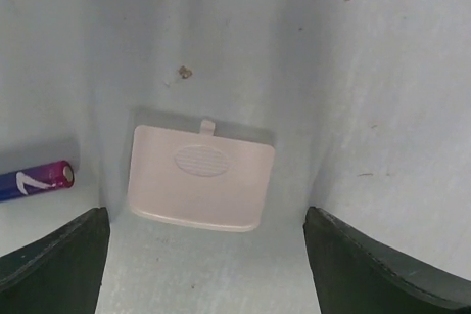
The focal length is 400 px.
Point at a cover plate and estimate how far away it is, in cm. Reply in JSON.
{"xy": [202, 178], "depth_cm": 14.6}
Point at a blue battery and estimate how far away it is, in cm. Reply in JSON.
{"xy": [12, 184], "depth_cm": 13.8}
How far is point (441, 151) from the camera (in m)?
0.140
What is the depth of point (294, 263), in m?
0.160
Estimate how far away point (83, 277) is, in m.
0.120
